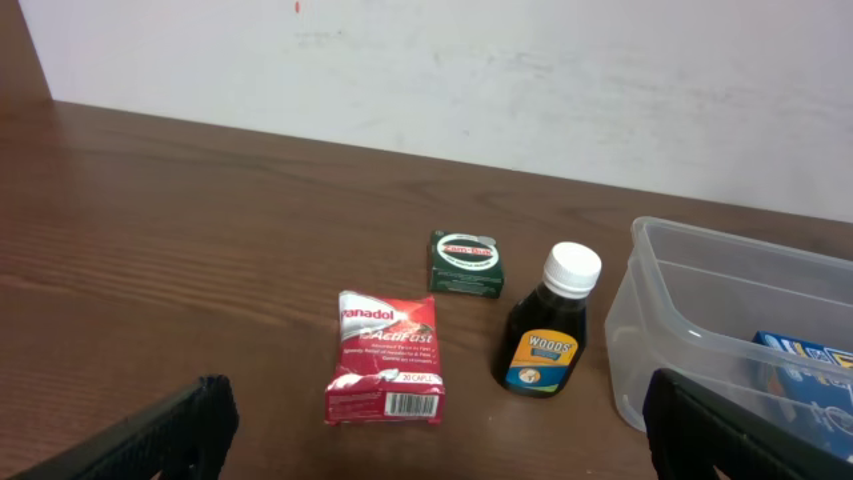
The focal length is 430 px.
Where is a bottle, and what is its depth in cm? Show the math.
Pixel: (543, 344)
Opposite edges: (515, 307), (586, 331)
Size in the image = √((586 − 515)² + (331 − 307)²) = 75 px
True size ≈ 4.4 cm
Distance = focal length × true size ÷ size in the image = 430 × 4.4 ÷ 75 = 25.2 cm
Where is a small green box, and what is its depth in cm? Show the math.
Pixel: (467, 268)
Opposite edges: (431, 260), (501, 268)
Size in the image = √((501 − 431)² + (268 − 260)²) = 70 px
True size ≈ 6.1 cm
Distance = focal length × true size ÷ size in the image = 430 × 6.1 ÷ 70 = 37.5 cm
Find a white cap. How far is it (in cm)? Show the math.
Pixel: (573, 266)
Opposite edges: (563, 296), (580, 244)
Size in the image = √((580 − 563)² + (296 − 244)²) = 55 px
True size ≈ 3.2 cm
Distance = focal length × true size ÷ size in the image = 430 × 3.2 ÷ 55 = 25.0 cm
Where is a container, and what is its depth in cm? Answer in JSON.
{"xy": [715, 287], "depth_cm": 35.2}
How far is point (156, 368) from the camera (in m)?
0.276
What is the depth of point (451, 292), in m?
0.378
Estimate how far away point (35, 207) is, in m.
0.400
